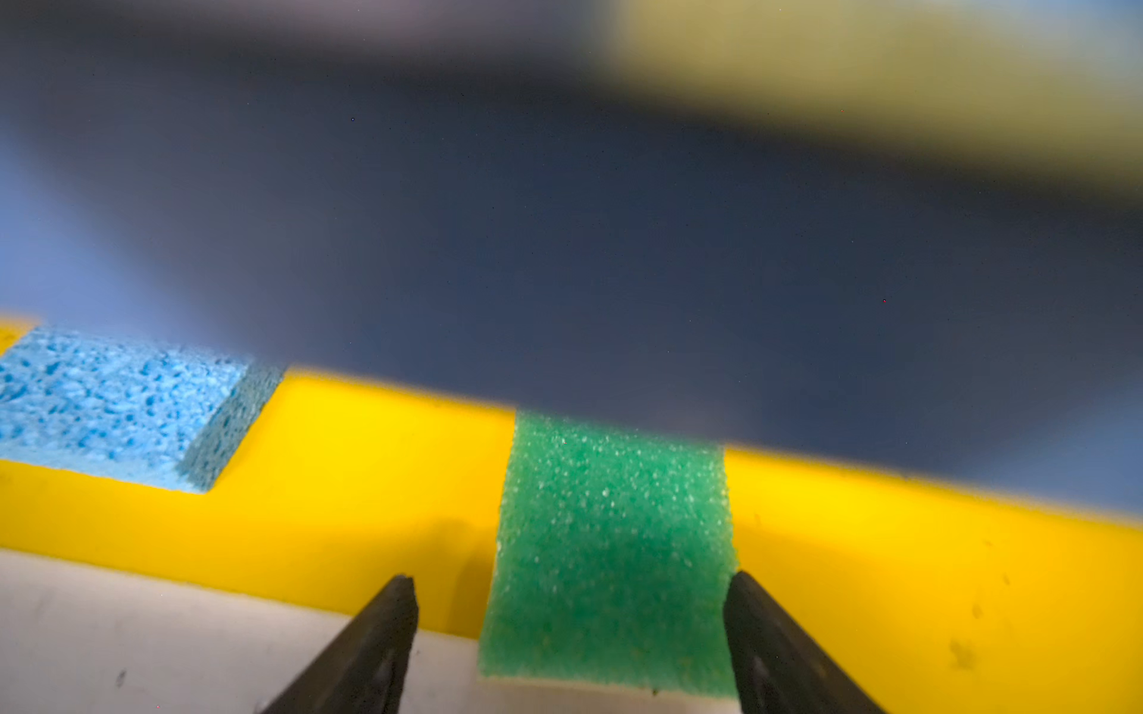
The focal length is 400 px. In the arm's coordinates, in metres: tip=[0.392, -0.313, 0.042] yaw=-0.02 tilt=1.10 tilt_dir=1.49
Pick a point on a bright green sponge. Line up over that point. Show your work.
Bright green sponge: pixel (611, 557)
Going straight down, the gripper lands at: (562, 584)
Offset right in the picture: about 0.013 m
Offset up in the picture: about 0.005 m
Picture right, in the arm's axes = (cos(yaw), sin(yaw)) = (cos(-0.02), sin(-0.02)) = (1.000, -0.020)
Picture up, in the arm's axes = (-sin(yaw), cos(yaw)) = (0.020, 1.000)
Move = offset right * picture right + offset up * picture up = 0.013 * (1.000, -0.020) + 0.005 * (0.020, 1.000) = (0.013, 0.005) m
New position = tip + move = (0.392, -0.313) + (0.013, 0.005) = (0.405, -0.308) m
Length of the move = sqrt(0.013^2 + 0.005^2) = 0.014 m
Lined up already (within 0.02 m)? 0.014 < 0.02, so yes
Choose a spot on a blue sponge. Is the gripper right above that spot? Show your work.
Blue sponge: pixel (111, 409)
Going straight down, the gripper lands at: (562, 584)
Offset right in the picture: about -0.135 m
Offset up in the picture: about 0.044 m
Picture right, in the arm's axes = (cos(yaw), sin(yaw)) = (cos(-0.02), sin(-0.02)) = (1.000, -0.020)
Picture up, in the arm's axes = (-sin(yaw), cos(yaw)) = (0.020, 1.000)
Move = offset right * picture right + offset up * picture up = -0.135 * (1.000, -0.020) + 0.044 * (0.020, 1.000) = (-0.134, 0.047) m
New position = tip + move = (0.392, -0.313) + (-0.134, 0.047) = (0.258, -0.266) m
Length of the move = sqrt((-0.134)^2 + 0.047^2) = 0.142 m
Lined up (within 0.02 m)? 0.142 >= 0.02, so no
